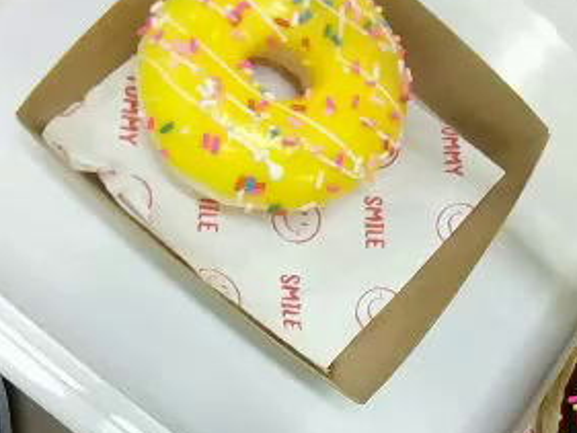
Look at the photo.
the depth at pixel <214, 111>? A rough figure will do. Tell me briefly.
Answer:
Looks like 22 cm.
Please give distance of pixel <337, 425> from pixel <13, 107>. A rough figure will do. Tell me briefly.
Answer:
Estimated: 16 cm.
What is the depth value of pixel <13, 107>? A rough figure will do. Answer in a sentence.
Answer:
It's roughly 24 cm from the lens.
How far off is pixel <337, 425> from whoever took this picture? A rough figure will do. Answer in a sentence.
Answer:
The camera is 25 cm from pixel <337, 425>.
